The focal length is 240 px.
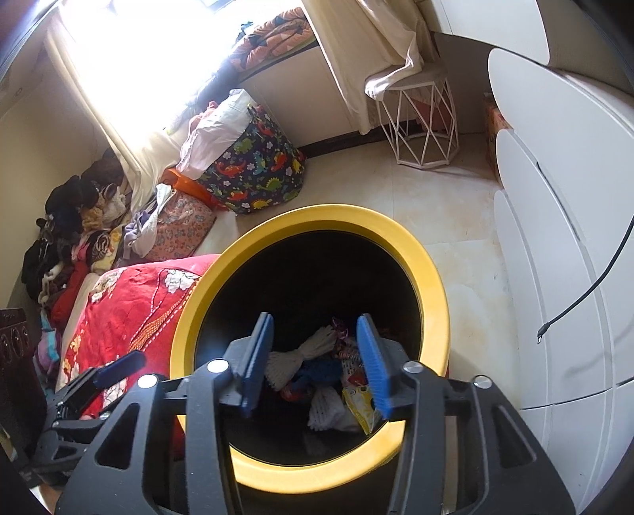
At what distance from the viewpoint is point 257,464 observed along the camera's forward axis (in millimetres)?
128

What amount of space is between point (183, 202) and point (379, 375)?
5.313 ft

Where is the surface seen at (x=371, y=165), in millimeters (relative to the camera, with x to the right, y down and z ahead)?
(281, -473, 1137)

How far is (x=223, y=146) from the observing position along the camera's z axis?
0.938 m

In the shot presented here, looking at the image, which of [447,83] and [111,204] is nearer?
[447,83]

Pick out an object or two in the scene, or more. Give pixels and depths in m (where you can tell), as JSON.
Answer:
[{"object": "red floral blanket", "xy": [131, 312], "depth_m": 0.333}, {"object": "dinosaur-print laundry bag", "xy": [258, 174], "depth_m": 1.089}, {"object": "white wire stool", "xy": [419, 118]}, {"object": "yellow snack packet", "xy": [358, 408], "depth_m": 0.281}]

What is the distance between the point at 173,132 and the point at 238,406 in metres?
1.875

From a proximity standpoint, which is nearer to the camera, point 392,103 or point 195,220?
point 392,103

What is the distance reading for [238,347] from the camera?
0.092m

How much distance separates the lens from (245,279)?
289 millimetres

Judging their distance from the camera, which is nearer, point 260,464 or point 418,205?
point 260,464

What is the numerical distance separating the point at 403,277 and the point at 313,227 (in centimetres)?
11.1

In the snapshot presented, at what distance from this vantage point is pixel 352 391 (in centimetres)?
29.8

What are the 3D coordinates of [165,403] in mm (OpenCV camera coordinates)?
(-52, 50, 61)

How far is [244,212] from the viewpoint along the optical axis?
132.7 centimetres

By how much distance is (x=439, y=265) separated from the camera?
0.695 meters

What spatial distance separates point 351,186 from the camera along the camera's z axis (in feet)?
3.638

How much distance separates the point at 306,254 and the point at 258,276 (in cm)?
6.7
